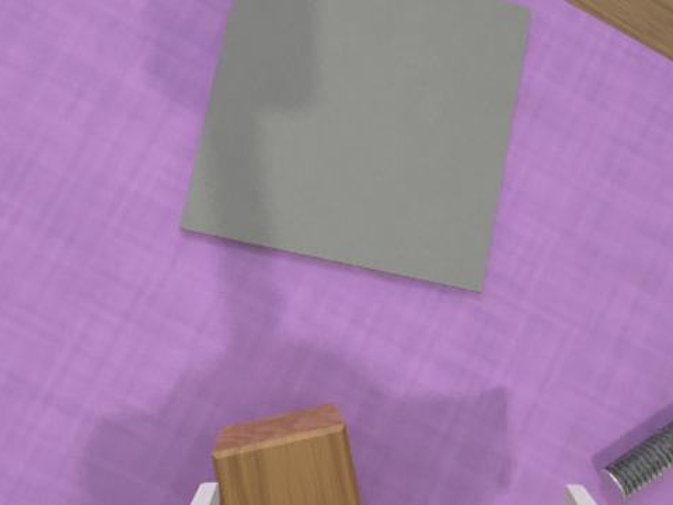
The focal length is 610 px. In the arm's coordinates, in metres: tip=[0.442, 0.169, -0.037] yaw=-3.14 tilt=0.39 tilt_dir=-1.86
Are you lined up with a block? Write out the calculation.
Block: pixel (286, 460)
Going straight down, the gripper lands at: (362, 446)
Offset right in the picture ≈ -0.026 m
Offset up in the picture ≈ 0.005 m (measured in the arm's xy plane; from this camera angle, the point appears below the landing spot)
Picture right, in the arm's axes = (cos(yaw), sin(yaw)) = (cos(-3.14), sin(-3.14)) = (-1.000, -0.002)
Picture up, in the arm's axes = (-sin(yaw), cos(yaw)) = (0.002, -1.000)
Move = offset right * picture right + offset up * picture up = -0.026 * (-1.000, -0.002) + 0.005 * (0.002, -1.000) = (0.026, -0.005) m
New position = tip + move = (0.442, 0.169) + (0.026, -0.005) = (0.468, 0.164) m
Distance to move = sqrt(0.026^2 + (-0.005)^2) = 0.026 m
Lined up (within 0.02 m)? 0.026 >= 0.02, so no
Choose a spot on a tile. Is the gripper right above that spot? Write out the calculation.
Tile: pixel (361, 132)
Going straight down, the gripper lands at: (362, 446)
Offset right in the picture ≈ -0.001 m
Offset up in the picture ≈ 0.108 m
Picture right, in the arm's axes = (cos(yaw), sin(yaw)) = (cos(-3.14), sin(-3.14)) = (-1.000, -0.002)
Picture up, in the arm's axes = (-sin(yaw), cos(yaw)) = (0.002, -1.000)
Move = offset right * picture right + offset up * picture up = -0.001 * (-1.000, -0.002) + 0.108 * (0.002, -1.000) = (0.001, -0.108) m
New position = tip + move = (0.442, 0.169) + (0.001, -0.108) = (0.443, 0.061) m
Distance to move = sqrt(0.001^2 + (-0.108)^2) = 0.108 m
Lined up (within 0.02 m)? 0.108 >= 0.02, so no
